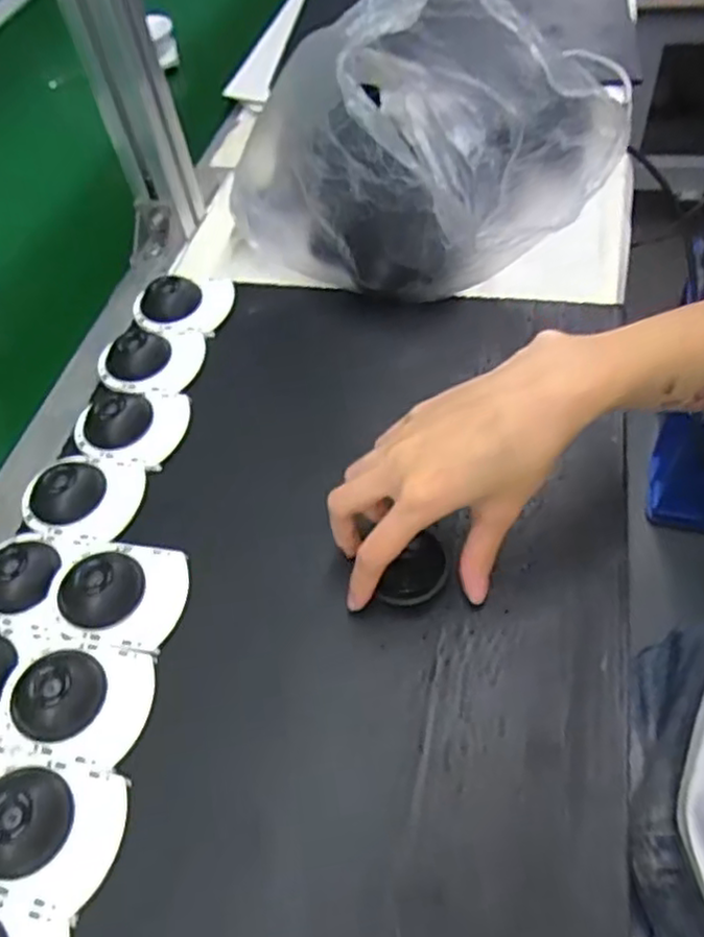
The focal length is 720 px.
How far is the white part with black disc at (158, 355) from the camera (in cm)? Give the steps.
Opposite edges: (100, 355), (203, 365)
Actual size ~ 7.4 cm
Size in the image = sqrt((203 - 100)**2 + (365 - 355)**2) = 103 px
Depth = focal length * actual size / size in the image = 720 * 7.4 / 103 = 51.7 cm
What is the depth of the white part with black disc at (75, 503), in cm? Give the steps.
Opposite edges: (22, 497), (143, 497)
Actual size ~ 7.6 cm
Size in the image = 143 - 22 = 121 px
Depth = focal length * actual size / size in the image = 720 * 7.6 / 121 = 45.2 cm
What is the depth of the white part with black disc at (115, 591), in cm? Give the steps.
Opposite edges: (57, 598), (188, 598)
Actual size ~ 7.4 cm
Size in the image = 188 - 57 = 131 px
Depth = focal length * actual size / size in the image = 720 * 7.4 / 131 = 40.7 cm
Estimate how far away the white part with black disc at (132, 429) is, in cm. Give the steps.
Opposite edges: (76, 422), (187, 431)
Actual size ~ 7.4 cm
Size in the image = sqrt((187 - 76)**2 + (431 - 422)**2) = 111 px
Depth = focal length * actual size / size in the image = 720 * 7.4 / 111 = 48.0 cm
